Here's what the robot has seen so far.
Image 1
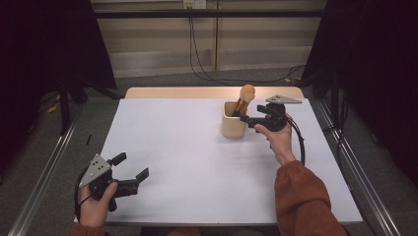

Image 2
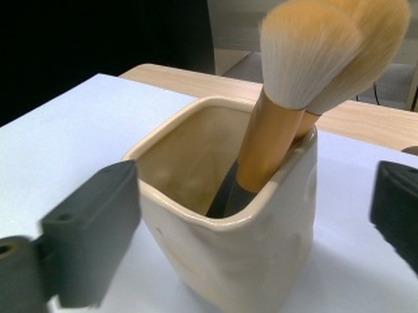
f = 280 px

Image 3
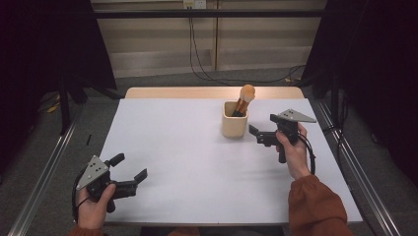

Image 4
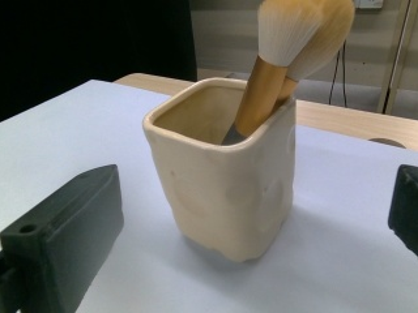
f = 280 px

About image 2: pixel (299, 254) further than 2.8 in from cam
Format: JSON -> {"answer": true}
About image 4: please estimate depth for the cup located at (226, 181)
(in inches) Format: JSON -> {"answer_in": 6.2}
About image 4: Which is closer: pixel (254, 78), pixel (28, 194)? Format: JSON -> {"answer": "pixel (254, 78)"}
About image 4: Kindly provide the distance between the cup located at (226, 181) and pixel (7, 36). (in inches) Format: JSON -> {"answer_in": 37.8}
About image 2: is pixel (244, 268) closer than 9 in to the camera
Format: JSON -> {"answer": true}
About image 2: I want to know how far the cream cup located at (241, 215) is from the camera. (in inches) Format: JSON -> {"answer_in": 4.2}
